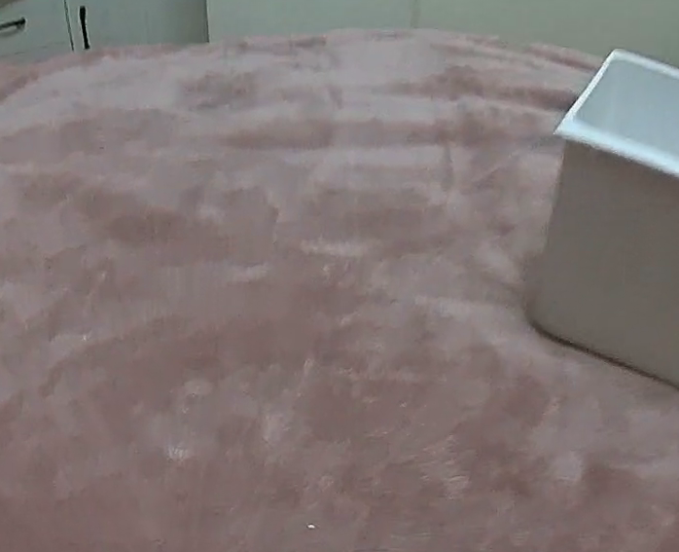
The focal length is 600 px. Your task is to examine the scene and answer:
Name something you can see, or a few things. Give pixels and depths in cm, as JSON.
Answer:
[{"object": "pink blanket", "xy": [7, 322], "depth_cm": 22.6}]

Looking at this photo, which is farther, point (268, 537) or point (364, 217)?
point (364, 217)

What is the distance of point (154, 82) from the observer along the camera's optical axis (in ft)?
1.57

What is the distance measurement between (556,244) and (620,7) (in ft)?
4.01

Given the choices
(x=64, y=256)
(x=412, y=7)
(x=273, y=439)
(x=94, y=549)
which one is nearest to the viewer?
(x=94, y=549)

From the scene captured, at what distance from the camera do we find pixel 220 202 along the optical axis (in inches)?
12.25

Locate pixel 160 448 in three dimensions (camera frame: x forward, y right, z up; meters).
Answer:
(0.184, -0.059, -0.055)

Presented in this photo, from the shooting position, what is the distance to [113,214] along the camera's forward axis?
296 millimetres

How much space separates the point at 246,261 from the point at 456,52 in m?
0.36

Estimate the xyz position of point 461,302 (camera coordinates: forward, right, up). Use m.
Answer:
(0.257, 0.053, -0.010)

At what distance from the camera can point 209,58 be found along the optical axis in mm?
538

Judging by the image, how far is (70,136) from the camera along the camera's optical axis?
37.1 cm

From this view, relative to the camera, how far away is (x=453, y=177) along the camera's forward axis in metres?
0.35

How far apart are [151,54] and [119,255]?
38.4 cm

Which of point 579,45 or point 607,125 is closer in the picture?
point 607,125

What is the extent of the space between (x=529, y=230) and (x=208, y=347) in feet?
0.60

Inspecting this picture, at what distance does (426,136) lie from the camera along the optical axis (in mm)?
383

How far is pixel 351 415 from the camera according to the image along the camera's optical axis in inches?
7.95
